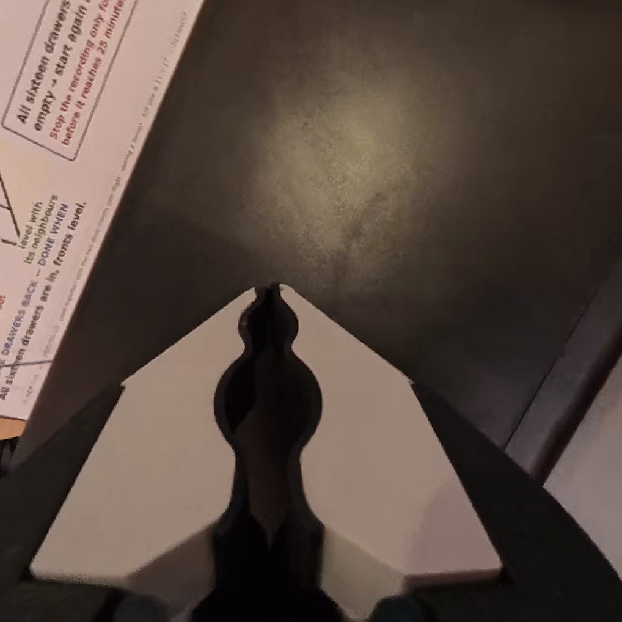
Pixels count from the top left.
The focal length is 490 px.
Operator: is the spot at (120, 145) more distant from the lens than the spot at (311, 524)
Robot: yep
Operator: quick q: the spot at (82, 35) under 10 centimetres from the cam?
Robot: nope
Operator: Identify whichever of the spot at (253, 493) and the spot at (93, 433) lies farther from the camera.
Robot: the spot at (253, 493)
